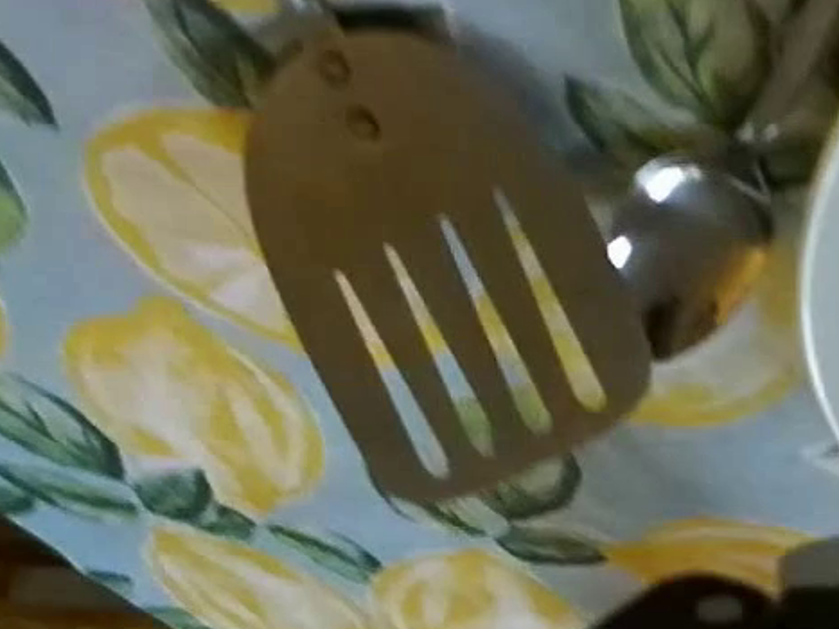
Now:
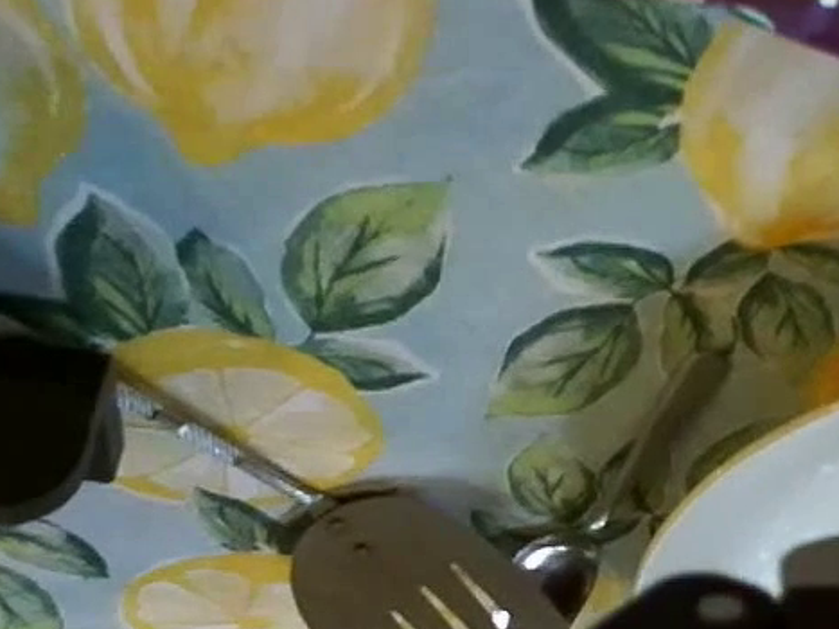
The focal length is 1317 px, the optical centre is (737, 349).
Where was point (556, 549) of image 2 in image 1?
[697, 172]
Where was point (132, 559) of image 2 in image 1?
[79, 97]
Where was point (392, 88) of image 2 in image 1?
out of view
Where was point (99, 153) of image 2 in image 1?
out of view
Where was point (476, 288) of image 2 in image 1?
out of view
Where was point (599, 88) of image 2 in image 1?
out of view
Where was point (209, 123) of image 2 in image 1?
out of view
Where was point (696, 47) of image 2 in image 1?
out of view
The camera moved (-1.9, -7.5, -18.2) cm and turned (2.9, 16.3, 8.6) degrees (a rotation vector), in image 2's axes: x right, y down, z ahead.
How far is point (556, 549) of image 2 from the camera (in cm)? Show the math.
Match in image 1: (697, 172)
Lens distortion: small
Corrected for the turn = (697, 172) rotated by (-2.9, -16.3, -8.6) degrees = (288, 270)
Shift in y = 270 - 549 = -279 px
Pixels from centre = 270 - 349 = -79 px
Depth = (focal length * move down - pixels from centre * move ahead) / shift = (1317 * (-7.5) - (-79) * (-18.2)) / (-279) = (-9877.5 - 1437.8) / (-279) = -11315.3 / (-279) = 40.6 cm
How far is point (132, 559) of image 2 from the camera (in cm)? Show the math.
Match in image 1: (79, 97)
Lens distortion: small
Corrected for the turn = (79, 97) rotated by (-2.9, -16.3, -8.6) degrees = (-511, 272)
Shift in x = -511 - 132 = -643 px
Pixels from centre = -511 - 737 = -1248 px
Depth = (focal length * move right - pixels from centre * move ahead) / shift = (1317 * (-1.9) - (-1248) * (-18.2)) / (-643) = (-2502.3 - 22713.6) / (-643) = -25215.9 / (-643) = 39.2 cm
